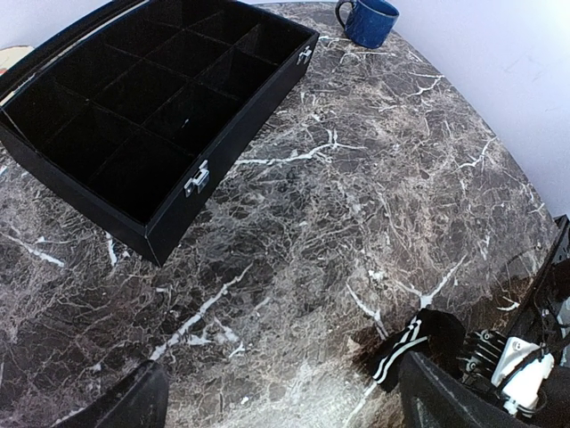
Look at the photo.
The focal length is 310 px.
Question: Approach-axis distance from fingertips to the case latch @ (199, 182), please. (Unit: cm) A rough figure will do. Leave out the unit.
Answer: 16

Question: need to line up on the black case @ (127, 95), how much each way
(Unit: cm) A rough figure will do.
Answer: left 18 / up 9

Question: pointing line of jaws within 4 cm of the case latch @ (199, 182)
Answer: No.

Question: How far should the end effector advance along its axis to be level with the black case @ (127, 95) (cm)? A rough figure will do. Leave out the unit.
Answer: 27

